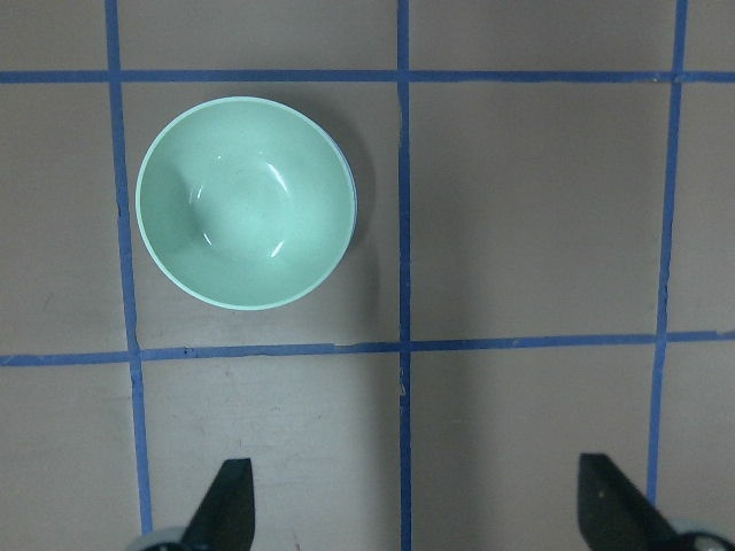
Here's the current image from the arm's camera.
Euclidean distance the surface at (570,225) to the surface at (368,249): 7.2 in
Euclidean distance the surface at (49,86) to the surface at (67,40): 1.6 in
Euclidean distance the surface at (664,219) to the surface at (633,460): 9.1 in
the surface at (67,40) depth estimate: 17.3 in
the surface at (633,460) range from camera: 20.1 in
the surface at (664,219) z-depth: 19.1 in
